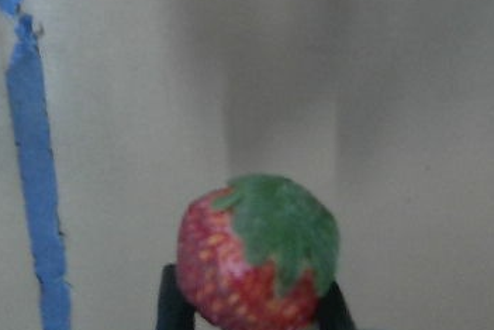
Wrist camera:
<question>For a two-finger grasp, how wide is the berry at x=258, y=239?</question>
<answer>It's about 0.034 m across.</answer>
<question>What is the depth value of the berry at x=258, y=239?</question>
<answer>Maybe 0.129 m.</answer>
